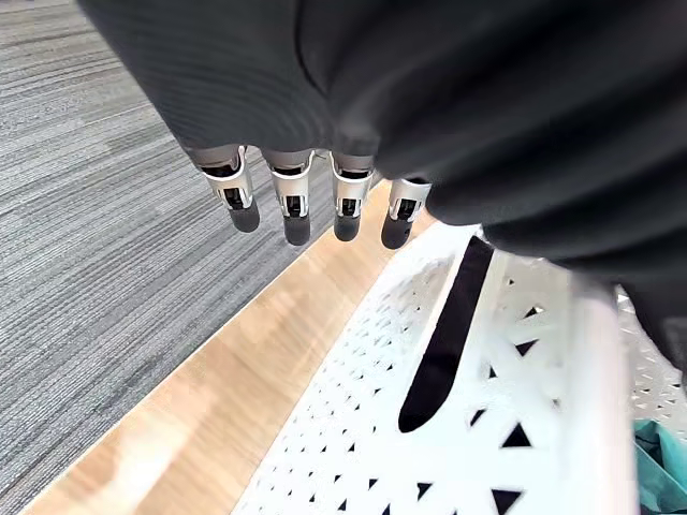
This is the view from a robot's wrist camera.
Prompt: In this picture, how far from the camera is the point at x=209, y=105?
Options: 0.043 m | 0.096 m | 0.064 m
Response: 0.064 m

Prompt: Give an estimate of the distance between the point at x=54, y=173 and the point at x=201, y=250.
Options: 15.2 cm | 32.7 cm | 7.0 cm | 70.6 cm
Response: 32.7 cm

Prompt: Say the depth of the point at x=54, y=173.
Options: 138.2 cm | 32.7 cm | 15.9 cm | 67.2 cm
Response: 67.2 cm

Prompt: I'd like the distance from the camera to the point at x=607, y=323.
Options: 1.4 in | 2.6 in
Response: 2.6 in

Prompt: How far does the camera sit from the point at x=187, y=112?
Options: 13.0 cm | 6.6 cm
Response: 6.6 cm

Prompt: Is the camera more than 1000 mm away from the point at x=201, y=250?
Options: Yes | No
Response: No

